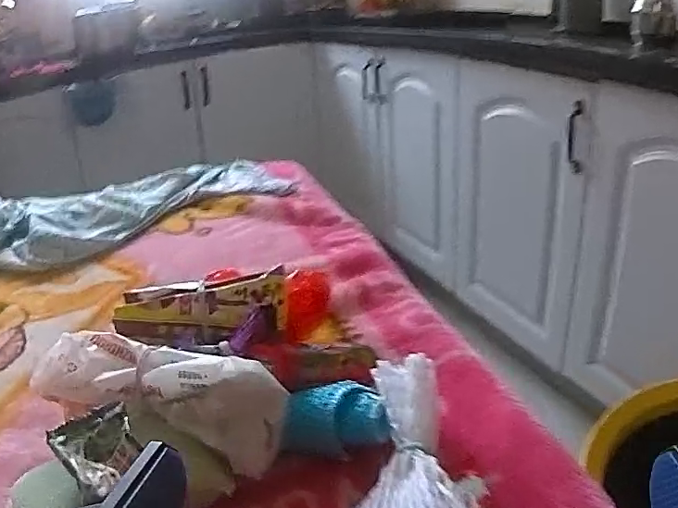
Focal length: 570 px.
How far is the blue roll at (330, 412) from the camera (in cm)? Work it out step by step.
Actual span ≈ 4.2 cm
Opposite edges: (324, 385), (341, 456)
Span in the image = √((341 - 324)² + (456 - 385)²) = 73 px
Depth = focal length × actual span / span in the image = 570 × 4.2 / 73 = 32.8 cm
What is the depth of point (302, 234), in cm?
61.4
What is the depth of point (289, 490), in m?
0.303
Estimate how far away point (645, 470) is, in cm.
44.8
